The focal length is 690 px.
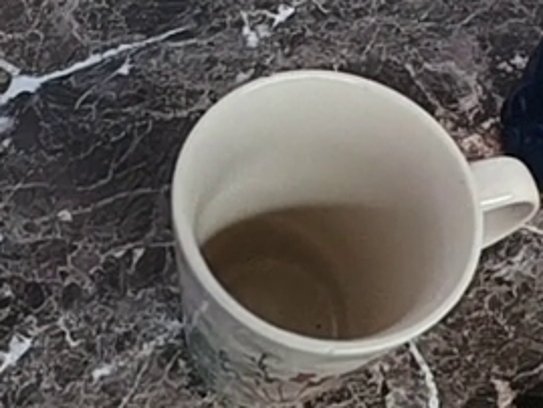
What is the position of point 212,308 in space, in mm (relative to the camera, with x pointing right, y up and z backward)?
(-16, -29, -190)

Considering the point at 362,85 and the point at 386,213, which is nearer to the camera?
the point at 362,85

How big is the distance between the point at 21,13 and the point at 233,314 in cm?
28.8

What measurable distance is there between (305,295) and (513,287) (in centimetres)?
11.7

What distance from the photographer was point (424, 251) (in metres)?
0.230

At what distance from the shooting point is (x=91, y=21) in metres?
0.390

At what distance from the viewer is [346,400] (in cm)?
31.2

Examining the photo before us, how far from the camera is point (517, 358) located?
333mm

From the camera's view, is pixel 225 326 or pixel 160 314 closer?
pixel 225 326

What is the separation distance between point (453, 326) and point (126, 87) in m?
0.215

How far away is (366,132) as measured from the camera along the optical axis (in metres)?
0.232

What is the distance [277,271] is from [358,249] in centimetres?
5.3

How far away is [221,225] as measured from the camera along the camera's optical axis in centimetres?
27.0

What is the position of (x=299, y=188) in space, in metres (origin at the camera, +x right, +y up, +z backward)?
(0.011, 0.006, -0.266)

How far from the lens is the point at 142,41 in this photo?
0.390m

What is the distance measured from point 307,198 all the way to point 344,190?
18mm

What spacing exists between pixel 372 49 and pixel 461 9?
3.22 inches

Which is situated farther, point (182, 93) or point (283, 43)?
point (283, 43)

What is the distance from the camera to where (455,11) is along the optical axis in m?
0.441

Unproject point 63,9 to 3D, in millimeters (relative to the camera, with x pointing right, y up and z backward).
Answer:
(-125, 116, -392)

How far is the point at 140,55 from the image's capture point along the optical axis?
38.5 cm

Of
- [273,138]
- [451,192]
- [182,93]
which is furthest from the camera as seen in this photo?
[182,93]

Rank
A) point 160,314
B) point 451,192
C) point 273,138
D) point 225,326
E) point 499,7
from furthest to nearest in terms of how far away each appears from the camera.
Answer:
point 499,7, point 160,314, point 273,138, point 451,192, point 225,326
